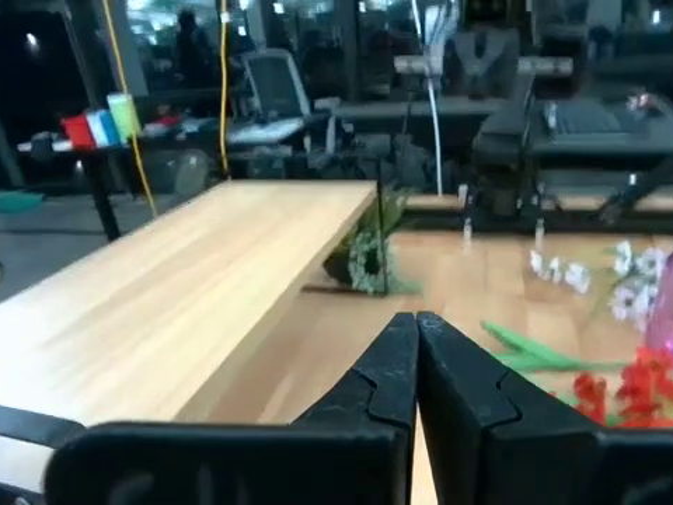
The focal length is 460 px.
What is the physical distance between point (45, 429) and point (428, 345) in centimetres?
14.5

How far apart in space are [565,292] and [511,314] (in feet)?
0.29

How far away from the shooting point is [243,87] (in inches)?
135.89

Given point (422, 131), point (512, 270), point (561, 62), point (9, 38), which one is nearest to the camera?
point (561, 62)

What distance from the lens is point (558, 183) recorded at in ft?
3.10

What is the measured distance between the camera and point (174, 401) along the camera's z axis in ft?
0.70

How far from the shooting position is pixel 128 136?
2239mm

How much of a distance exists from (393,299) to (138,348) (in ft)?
1.17

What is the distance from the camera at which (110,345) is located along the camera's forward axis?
0.873 feet

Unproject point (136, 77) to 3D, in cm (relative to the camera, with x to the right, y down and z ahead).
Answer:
(-154.0, -135.1, 358.4)

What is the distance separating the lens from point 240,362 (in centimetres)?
24.8

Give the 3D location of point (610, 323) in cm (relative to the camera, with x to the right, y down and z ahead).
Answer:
(29.5, 7.6, 47.0)

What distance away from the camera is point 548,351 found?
0.43 meters

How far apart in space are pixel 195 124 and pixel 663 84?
3.11 metres

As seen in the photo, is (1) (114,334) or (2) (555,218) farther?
(2) (555,218)

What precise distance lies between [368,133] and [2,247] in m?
3.27

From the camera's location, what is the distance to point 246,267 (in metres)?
0.34

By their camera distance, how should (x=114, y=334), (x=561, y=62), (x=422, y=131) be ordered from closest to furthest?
1. (x=114, y=334)
2. (x=561, y=62)
3. (x=422, y=131)

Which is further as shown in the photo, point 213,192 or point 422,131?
point 422,131

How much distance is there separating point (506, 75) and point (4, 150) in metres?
4.50

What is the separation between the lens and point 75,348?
0.876 feet

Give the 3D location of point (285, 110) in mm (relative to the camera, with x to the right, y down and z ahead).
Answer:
(-335, -944, 3037)

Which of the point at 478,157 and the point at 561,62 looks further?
the point at 478,157
